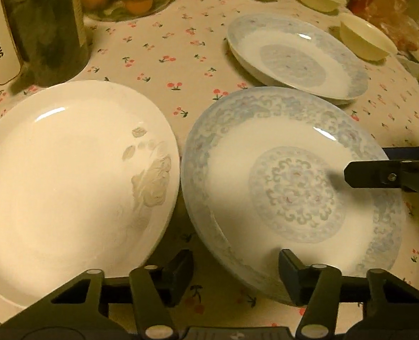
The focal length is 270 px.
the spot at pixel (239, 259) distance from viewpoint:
0.151 m
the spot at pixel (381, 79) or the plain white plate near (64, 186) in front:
the plain white plate near (64, 186)
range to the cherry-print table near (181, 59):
0.257 m
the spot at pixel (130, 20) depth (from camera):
0.291 m
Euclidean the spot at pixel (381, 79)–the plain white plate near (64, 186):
0.423 m
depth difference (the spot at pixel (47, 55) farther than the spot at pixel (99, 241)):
0.042 m
